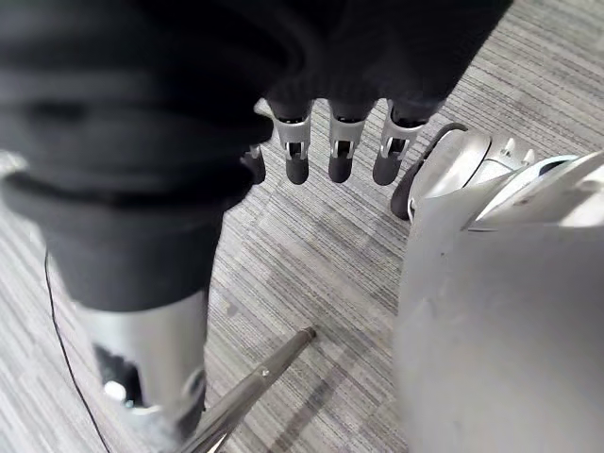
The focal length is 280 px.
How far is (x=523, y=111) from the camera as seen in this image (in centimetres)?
49.6

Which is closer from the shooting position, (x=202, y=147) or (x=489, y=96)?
(x=202, y=147)

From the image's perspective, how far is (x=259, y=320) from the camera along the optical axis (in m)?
0.67

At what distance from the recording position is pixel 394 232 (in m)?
0.56

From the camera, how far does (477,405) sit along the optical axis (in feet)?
0.32

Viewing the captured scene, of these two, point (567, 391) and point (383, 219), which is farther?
point (383, 219)

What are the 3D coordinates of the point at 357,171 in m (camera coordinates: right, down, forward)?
(0.128, -0.136, 0.581)

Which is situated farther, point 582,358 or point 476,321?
point 476,321

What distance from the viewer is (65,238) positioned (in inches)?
2.08

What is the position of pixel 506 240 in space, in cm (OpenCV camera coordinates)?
(9.0, 0.1, 12.1)

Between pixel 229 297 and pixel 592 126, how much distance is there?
765mm

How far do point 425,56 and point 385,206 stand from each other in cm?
52.6

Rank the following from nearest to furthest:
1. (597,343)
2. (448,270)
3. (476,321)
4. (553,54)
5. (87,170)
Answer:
(87,170), (597,343), (476,321), (448,270), (553,54)

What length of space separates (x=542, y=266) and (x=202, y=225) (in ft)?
0.37

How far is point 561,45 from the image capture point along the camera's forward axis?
474 millimetres

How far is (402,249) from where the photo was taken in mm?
563

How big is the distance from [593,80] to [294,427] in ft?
2.86

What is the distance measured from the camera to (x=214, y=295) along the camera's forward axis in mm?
704

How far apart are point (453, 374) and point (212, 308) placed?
0.66m

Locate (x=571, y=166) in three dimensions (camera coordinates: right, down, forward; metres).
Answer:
(0.134, -0.035, 0.137)

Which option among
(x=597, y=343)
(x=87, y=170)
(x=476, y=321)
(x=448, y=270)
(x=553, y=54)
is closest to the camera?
(x=87, y=170)

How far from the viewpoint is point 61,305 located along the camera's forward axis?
88.2cm

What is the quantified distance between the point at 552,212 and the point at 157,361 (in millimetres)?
148
